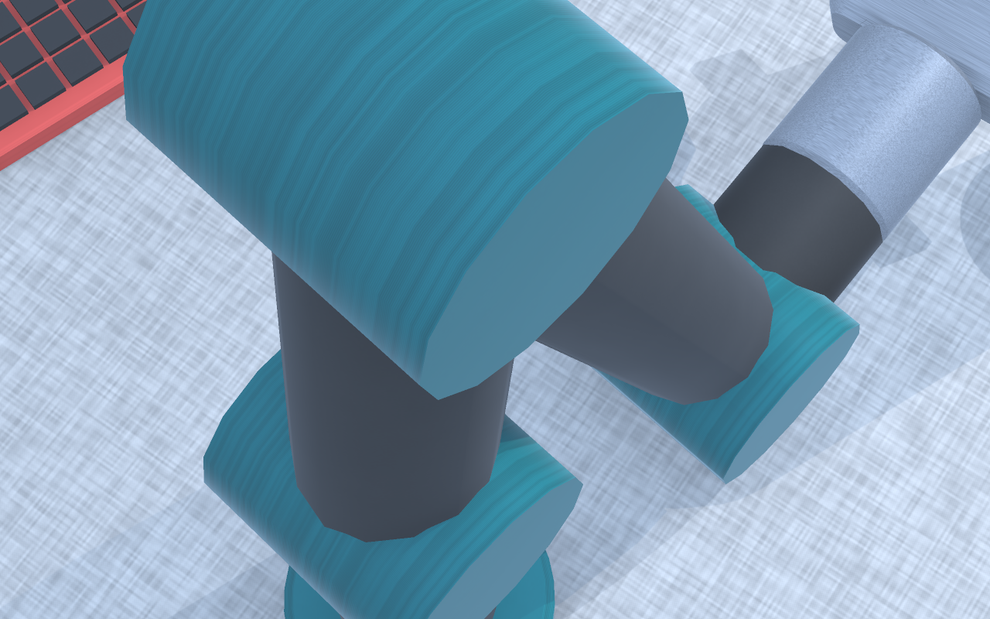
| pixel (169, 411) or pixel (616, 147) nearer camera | pixel (616, 147) |
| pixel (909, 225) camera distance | 30.5 inches |
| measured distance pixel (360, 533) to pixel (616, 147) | 7.8 inches |
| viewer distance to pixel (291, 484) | 20.4 inches |
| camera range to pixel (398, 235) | 13.0 inches |
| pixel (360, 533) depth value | 19.9 inches |
